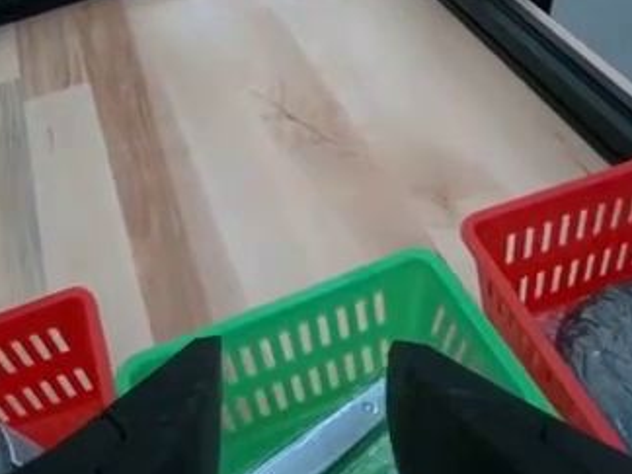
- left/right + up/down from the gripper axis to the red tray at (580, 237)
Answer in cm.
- Right 11.3 centimeters; down 2.0 centimeters
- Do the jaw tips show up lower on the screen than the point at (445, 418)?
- No
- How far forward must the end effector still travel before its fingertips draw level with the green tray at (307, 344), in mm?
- ~98 millimeters
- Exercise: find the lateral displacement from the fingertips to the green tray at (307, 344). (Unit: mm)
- Right 11 millimeters
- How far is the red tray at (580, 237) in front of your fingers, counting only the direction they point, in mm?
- ~123 millimeters
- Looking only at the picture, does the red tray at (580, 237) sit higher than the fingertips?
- Yes
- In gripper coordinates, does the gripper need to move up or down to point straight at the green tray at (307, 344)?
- Down
